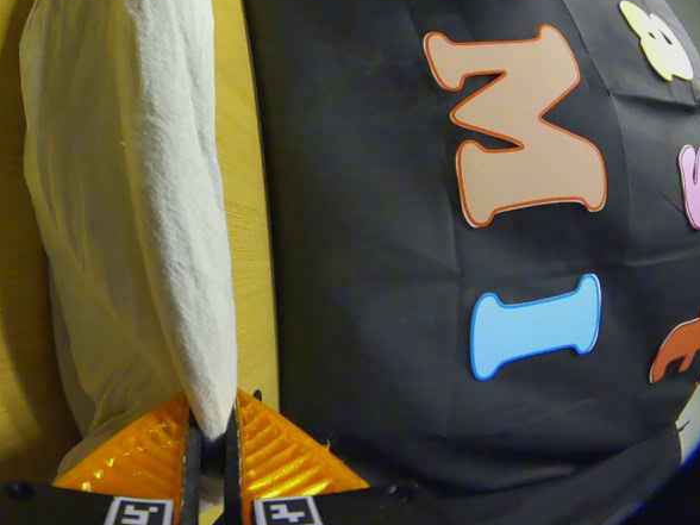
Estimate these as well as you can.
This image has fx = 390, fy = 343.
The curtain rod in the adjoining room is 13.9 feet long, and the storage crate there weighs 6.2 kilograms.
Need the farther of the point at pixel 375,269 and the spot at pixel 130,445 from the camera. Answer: That would be the point at pixel 375,269.
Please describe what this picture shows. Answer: A gripper with orange fingers holds a piece of pale fabric over a yellowish wooden surface, beside a black covering decorated with colorful cut-out letters.
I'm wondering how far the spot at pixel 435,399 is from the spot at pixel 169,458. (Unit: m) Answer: The distance is about 0.658 metres.
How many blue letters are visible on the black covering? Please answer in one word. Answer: One
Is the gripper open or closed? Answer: The gripper is closed on the pale fabric.
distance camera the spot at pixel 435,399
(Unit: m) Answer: Approximately 0.663 metres.
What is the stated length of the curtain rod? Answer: 13.9 feet
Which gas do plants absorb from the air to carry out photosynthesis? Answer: Plants absorb carbon dioxide for photosynthesis.
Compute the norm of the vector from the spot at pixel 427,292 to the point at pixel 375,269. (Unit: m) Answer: Roughly 0.103 metres in a straight line.
